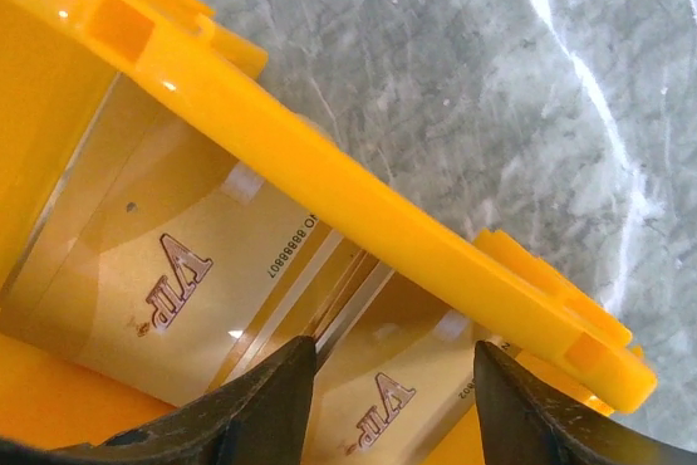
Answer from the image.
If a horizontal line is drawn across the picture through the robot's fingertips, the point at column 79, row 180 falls above it.
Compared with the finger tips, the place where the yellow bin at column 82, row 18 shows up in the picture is higher.
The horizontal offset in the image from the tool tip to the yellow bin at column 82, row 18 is 47 millimetres to the left.
